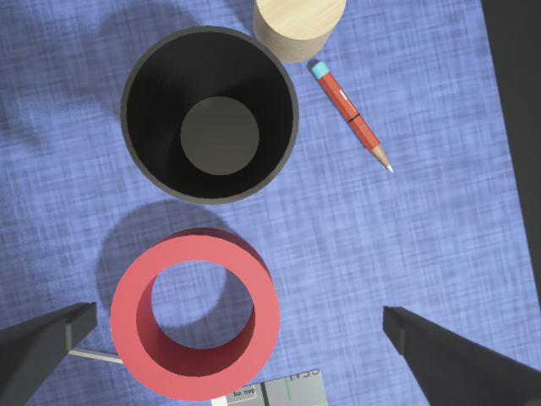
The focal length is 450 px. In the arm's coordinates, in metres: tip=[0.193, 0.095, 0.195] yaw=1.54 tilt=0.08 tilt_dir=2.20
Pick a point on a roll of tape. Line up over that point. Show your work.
Roll of tape: pixel (178, 360)
Spot straight below the gripper: (240, 259)
Gap right in the picture ≈ -0.041 m
Gap up in the picture ≈ -0.074 m
Picture right, in the arm's axes = (cos(yaw), sin(yaw)) = (cos(1.54), sin(1.54)) = (0.031, 1.000)
Picture up, in the arm's axes = (-sin(yaw), cos(yaw)) = (-1.000, 0.031)
Move = gap right · picture right + gap up · picture up = -0.041 · (0.031, 1.000) + (-0.074) · (-1.000, 0.031) = (0.073, -0.043) m
Target = tip + move = (0.193, 0.095) + (0.073, -0.043) = (0.266, 0.052) m
Length of the move = √(0.073² + (-0.043)²) = 0.085 m
Lined up already (within 0.02 m)? 0.085 ≥ 0.02, so no
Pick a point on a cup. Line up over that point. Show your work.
Cup: pixel (210, 115)
Spot straight below the gripper: (240, 259)
Gap right in the picture ≈ -0.023 m
Gap up in the picture ≈ 0.097 m
Picture right, in the arm's axes = (cos(yaw), sin(yaw)) = (cos(1.54), sin(1.54)) = (0.031, 1.000)
Picture up, in the arm's axes = (-sin(yaw), cos(yaw)) = (-1.000, 0.031)
Move = gap right · picture right + gap up · picture up = -0.023 · (0.031, 1.000) + 0.097 · (-1.000, 0.031) = (-0.098, -0.020) m
Target = tip + move = (0.193, 0.095) + (-0.098, -0.020) = (0.095, 0.075) m
Length of the move = √((-0.098)² + (-0.020)²) = 0.100 m
Lined up already (within 0.02 m)? 0.100 ≥ 0.02, so no
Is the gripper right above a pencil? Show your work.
Pencil: pixel (350, 112)
Spot straight below the gripper: (240, 259)
Gap right in the picture ≈ 0.079 m
Gap up in the picture ≈ 0.101 m
Picture right, in the arm's axes = (cos(yaw), sin(yaw)) = (cos(1.54), sin(1.54)) = (0.031, 1.000)
Picture up, in the arm's axes = (-sin(yaw), cos(yaw)) = (-1.000, 0.031)
Move = gap right · picture right + gap up · picture up = 0.079 · (0.031, 1.000) + 0.101 · (-1.000, 0.031) = (-0.099, 0.082) m
Target = tip + move = (0.193, 0.095) + (-0.099, 0.082) = (0.094, 0.177) m
Length of the move = √((-0.099)² + 0.082²) = 0.129 m
Lined up (within 0.02 m)? 0.129 ≥ 0.02, so no
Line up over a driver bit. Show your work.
Driver bit: pixel (95, 355)
Spot straight below the gripper: (240, 259)
Gap right in the picture ≈ -0.104 m
Gap up in the picture ≈ -0.079 m
Picture right, in the arm's axes = (cos(yaw), sin(yaw)) = (cos(1.54), sin(1.54)) = (0.031, 1.000)
Picture up, in the arm's axes = (-sin(yaw), cos(yaw)) = (-1.000, 0.031)
Move = gap right · picture right + gap up · picture up = -0.104 · (0.031, 1.000) + (-0.079) · (-1.000, 0.031) = (0.076, -0.106) m
Target = tip + move = (0.193, 0.095) + (0.076, -0.106) = (0.269, -0.011) m
Length of the move = √(0.076² + (-0.106)²) = 0.130 m
Lined up already (within 0.02 m)? 0.130 ≥ 0.02, so no
